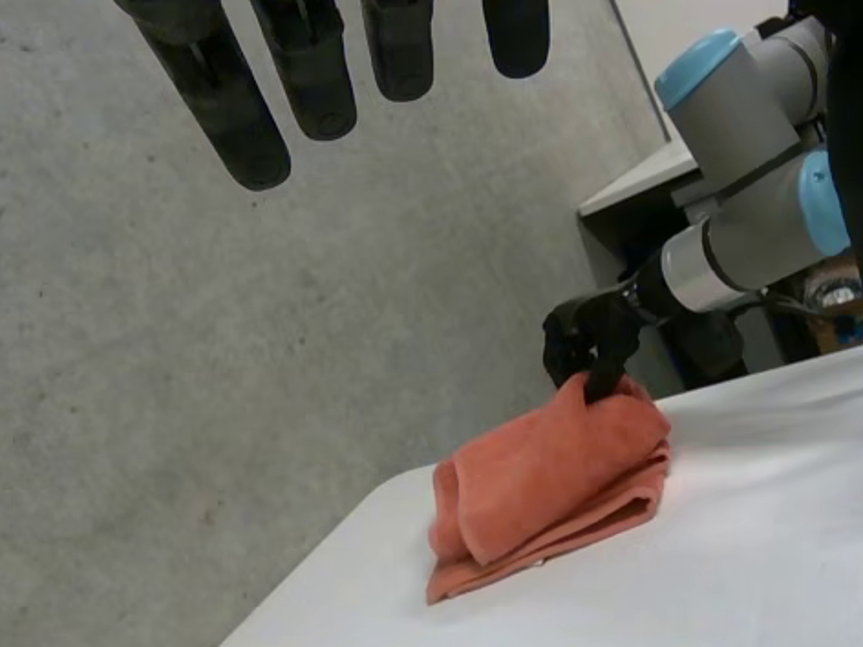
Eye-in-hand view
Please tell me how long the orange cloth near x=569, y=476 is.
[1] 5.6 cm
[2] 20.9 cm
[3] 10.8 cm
[2]
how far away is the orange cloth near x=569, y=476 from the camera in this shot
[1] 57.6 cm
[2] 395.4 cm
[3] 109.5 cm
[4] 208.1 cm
[1]
